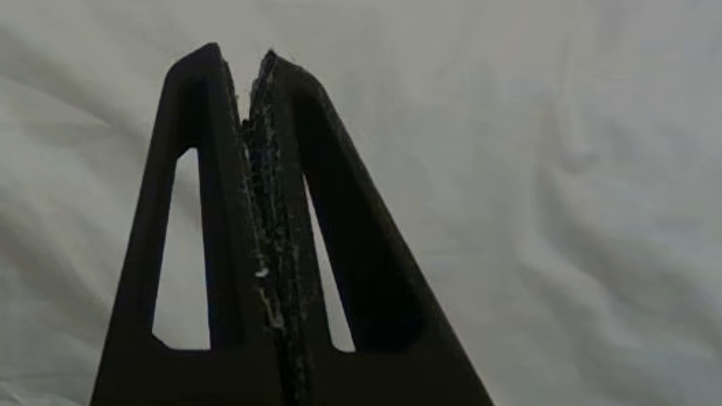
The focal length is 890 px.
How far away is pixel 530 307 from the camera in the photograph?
1.299 ft

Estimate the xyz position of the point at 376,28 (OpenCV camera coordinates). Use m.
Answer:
(0.005, -0.076, 0.386)

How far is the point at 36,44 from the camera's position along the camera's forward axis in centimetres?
35.7

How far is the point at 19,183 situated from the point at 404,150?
0.16 meters

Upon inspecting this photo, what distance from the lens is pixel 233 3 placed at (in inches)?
14.84

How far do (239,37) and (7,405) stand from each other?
0.20 m

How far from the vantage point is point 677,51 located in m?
0.42

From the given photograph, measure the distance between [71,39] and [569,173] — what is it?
216 mm

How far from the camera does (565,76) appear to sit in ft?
1.31

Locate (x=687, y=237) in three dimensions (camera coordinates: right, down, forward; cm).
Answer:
(12.8, 1.3, 39.6)

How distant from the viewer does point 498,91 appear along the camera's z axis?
38.8cm

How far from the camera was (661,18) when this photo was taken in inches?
16.62

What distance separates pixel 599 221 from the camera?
0.39 meters

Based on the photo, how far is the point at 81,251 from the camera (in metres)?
0.36

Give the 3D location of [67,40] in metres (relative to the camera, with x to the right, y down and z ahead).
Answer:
(-0.125, -0.069, 0.358)
